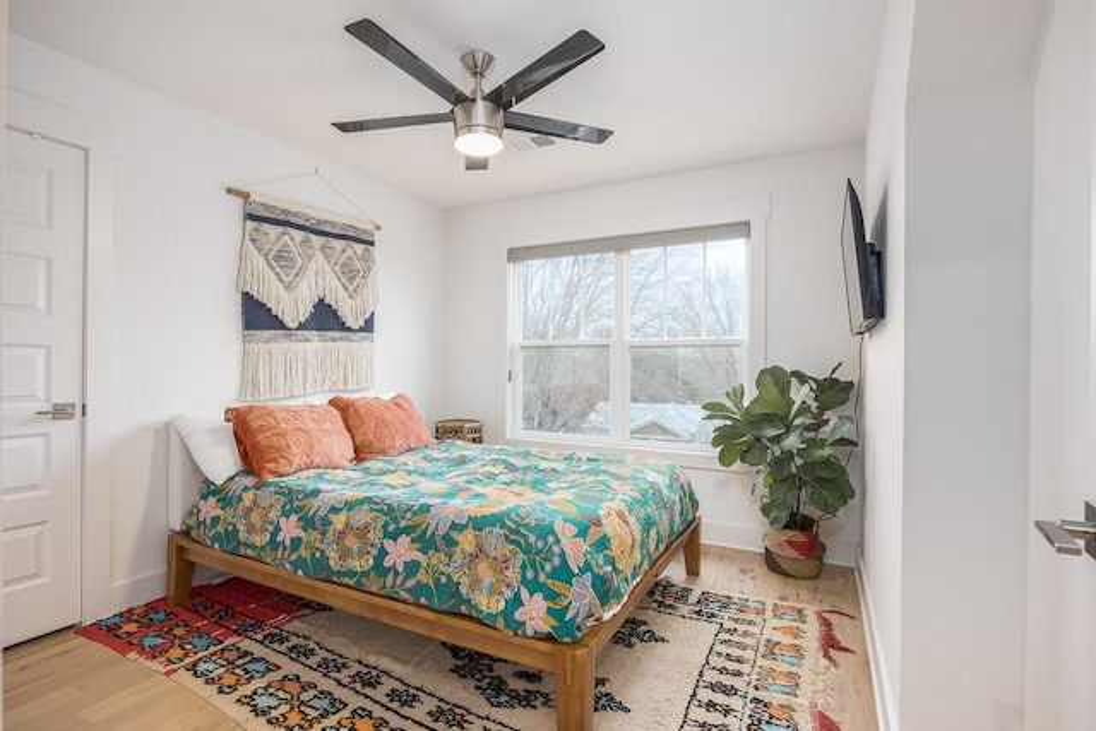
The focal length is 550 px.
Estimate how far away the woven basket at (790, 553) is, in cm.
319.7
